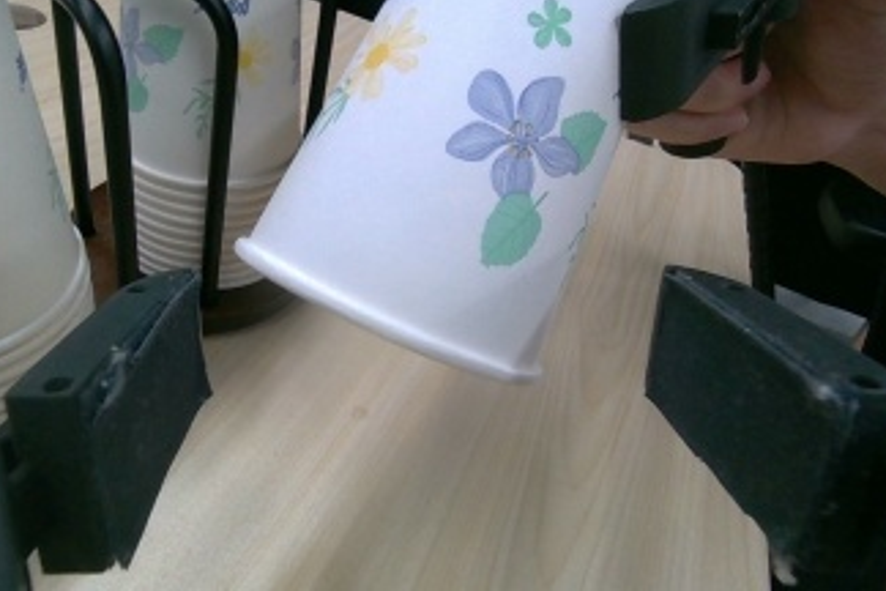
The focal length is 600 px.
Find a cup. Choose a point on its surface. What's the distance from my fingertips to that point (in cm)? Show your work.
Where the fingertips would meet: at (420, 302), depth ≈ 11.4 cm
Cup: at (447, 168), depth ≈ 9.9 cm
Forward = object depth − fingertip depth = 9.9 − 11.4 = -1.5 cm
Right of the fingertips ≈ 0.3 cm
Down from the fingertips ≈ -2.3 cm
Total distance = √(forward² + right² + down²) = √((-1.5)² + 0.3² + (-2.3)²) = 2.8 cm
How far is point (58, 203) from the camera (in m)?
0.153
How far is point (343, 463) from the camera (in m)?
0.205
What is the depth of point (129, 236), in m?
0.169
